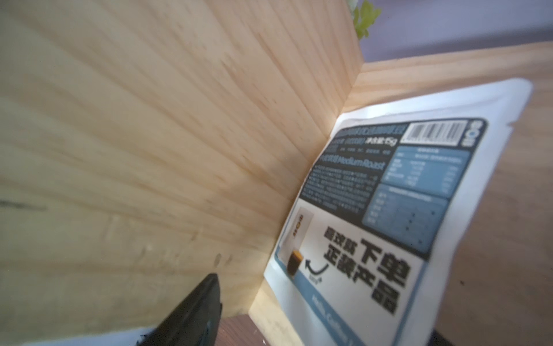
<question>Estimate the camera's range to the spot at pixel (x=410, y=108). Roughly is fine.</question>
<answer>Approximately 4 in.</answer>
<question>Estimate depth: the spot at pixel (x=186, y=283). Roughly is fine.</question>
<answer>Approximately 4 in.</answer>
<question>What's the depth to the spot at pixel (x=243, y=138)? Roughly is fine.</question>
<answer>Approximately 4 in.</answer>
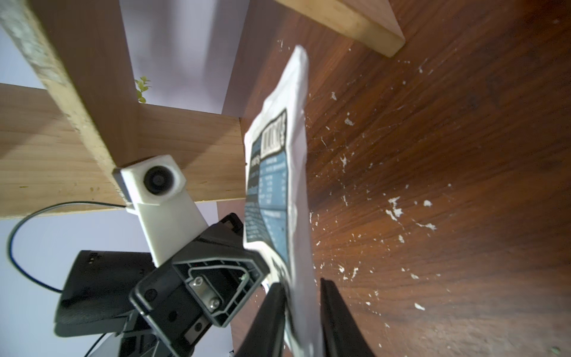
<question>Estimate the camera's range to the spot at pixel (x=515, y=267). Roughly is fine.</question>
<answer>Approximately 4 in.</answer>
<question>Estimate depth: the spot at pixel (x=523, y=194). Roughly is fine.</question>
<answer>Approximately 4 in.</answer>
<question>What's the depth to the spot at pixel (x=252, y=248)? Roughly is fine.</question>
<answer>Approximately 5 in.</answer>
